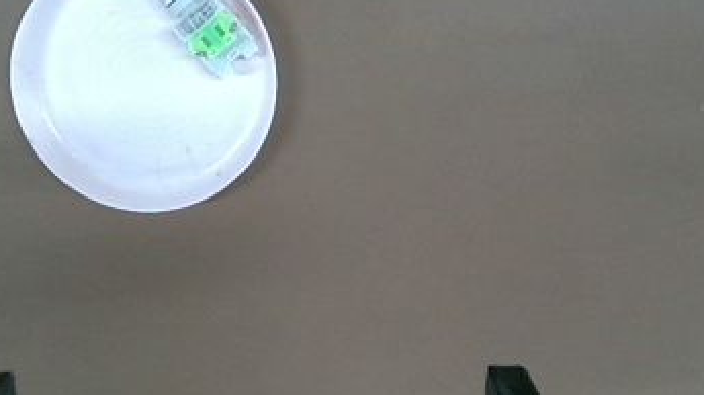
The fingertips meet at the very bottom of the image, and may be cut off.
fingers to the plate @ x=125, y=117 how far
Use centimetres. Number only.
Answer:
41.9
